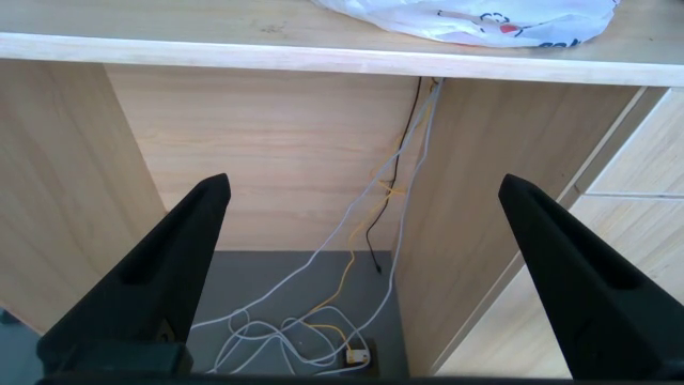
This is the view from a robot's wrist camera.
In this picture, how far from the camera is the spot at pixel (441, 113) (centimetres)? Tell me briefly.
The depth is 75.5 centimeters.
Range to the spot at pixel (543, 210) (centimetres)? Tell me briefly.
It's about 11.1 centimeters away.
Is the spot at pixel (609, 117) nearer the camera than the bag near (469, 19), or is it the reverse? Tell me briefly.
The bag near (469, 19) is in front.
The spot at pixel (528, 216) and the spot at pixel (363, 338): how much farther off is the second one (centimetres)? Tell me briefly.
The spot at pixel (363, 338) is farther by 93.9 centimeters.
